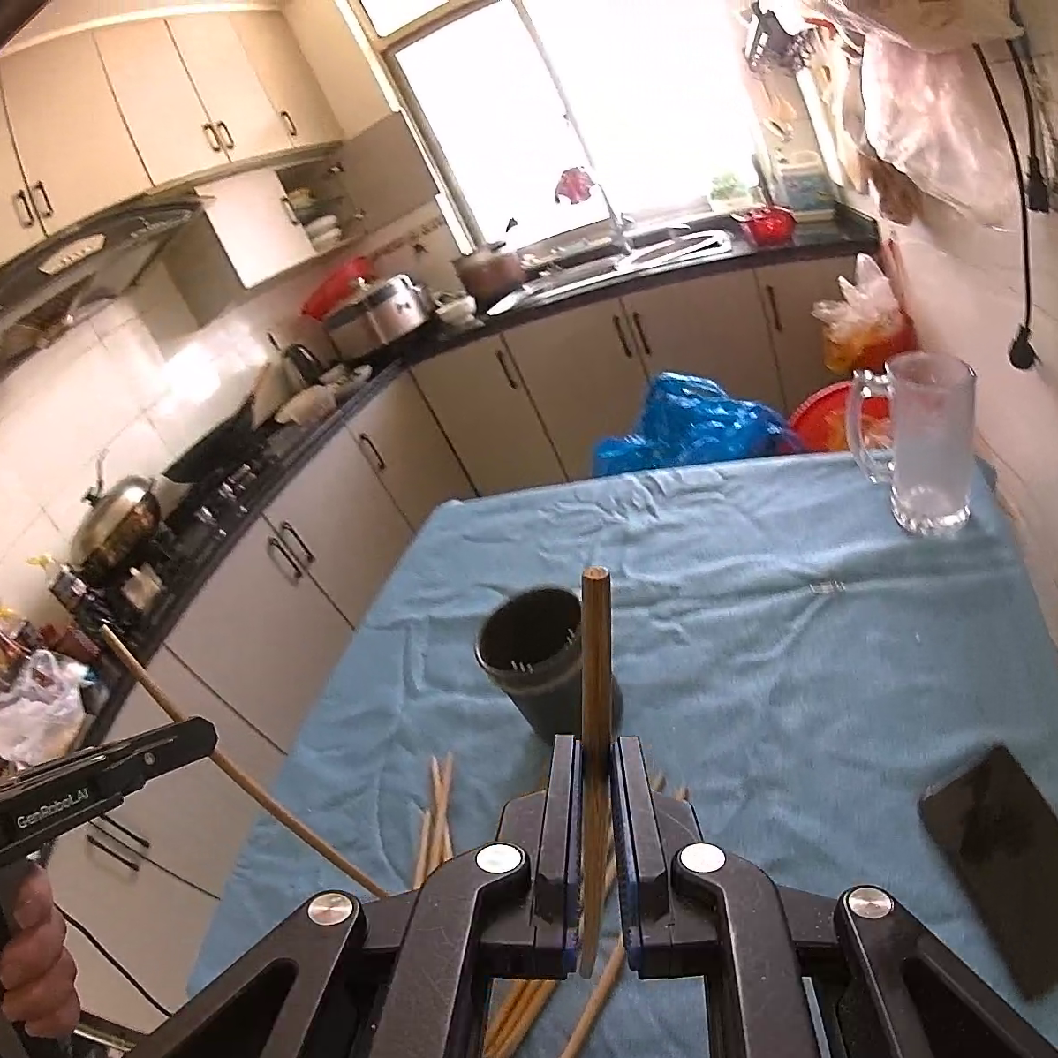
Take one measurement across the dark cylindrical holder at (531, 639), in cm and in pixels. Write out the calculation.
Physical span ≈ 9.7 cm
Edges: (527, 591), (529, 725)
Span in the image = √((529 - 527)² + (725 - 591)²) = 134 px
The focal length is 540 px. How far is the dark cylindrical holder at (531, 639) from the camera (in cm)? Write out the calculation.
Distance = focal length × physical span / span in the image = 540 × 9.7 / 134 = 39.1 cm
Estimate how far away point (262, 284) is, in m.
1.303
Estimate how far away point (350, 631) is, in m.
1.337
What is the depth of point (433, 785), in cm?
42.3
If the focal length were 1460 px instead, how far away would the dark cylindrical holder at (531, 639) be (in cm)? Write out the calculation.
Distance = focal length × physical span / span in the image = 1460 × 9.7 / 134 = 105.7 cm
